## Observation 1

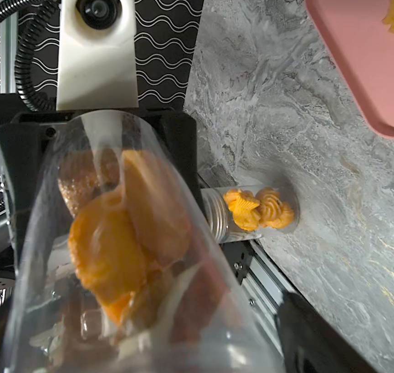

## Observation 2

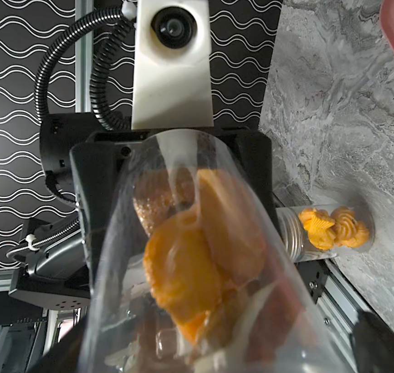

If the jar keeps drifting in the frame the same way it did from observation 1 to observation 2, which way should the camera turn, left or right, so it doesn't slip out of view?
right
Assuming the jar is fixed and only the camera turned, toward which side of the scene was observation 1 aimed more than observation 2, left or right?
right
